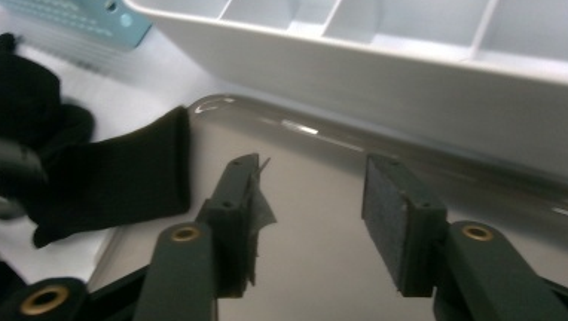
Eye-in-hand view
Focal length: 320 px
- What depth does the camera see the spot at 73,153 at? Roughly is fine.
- Approximately 26 cm.
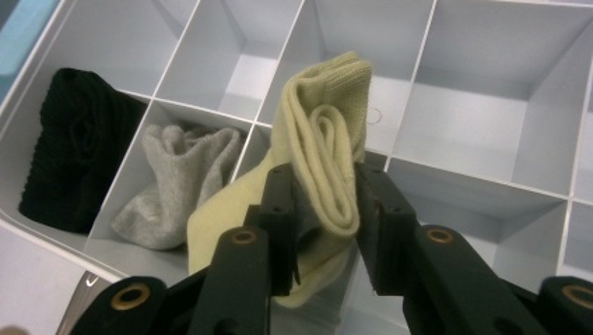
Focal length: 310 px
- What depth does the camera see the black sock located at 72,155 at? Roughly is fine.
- Approximately 16 cm.
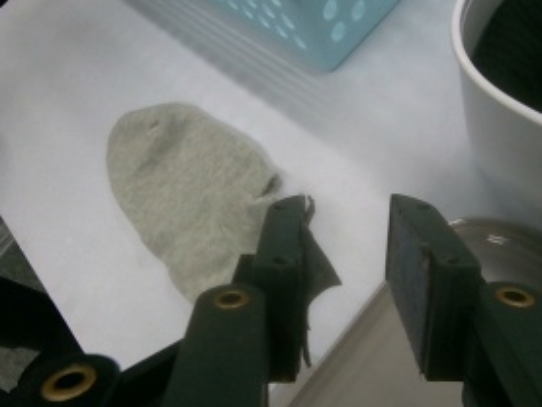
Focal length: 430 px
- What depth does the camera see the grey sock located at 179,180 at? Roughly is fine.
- Approximately 24 cm.
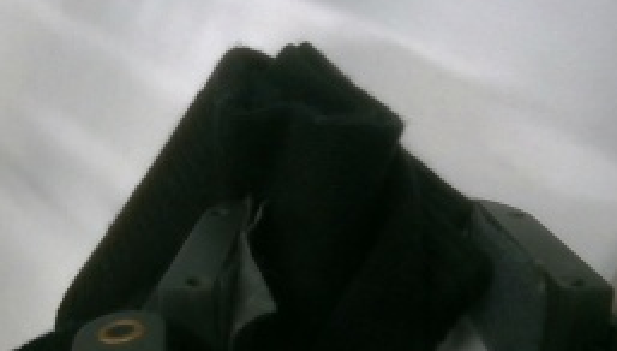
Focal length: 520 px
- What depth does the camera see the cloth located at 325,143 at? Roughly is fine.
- Approximately 8 cm.
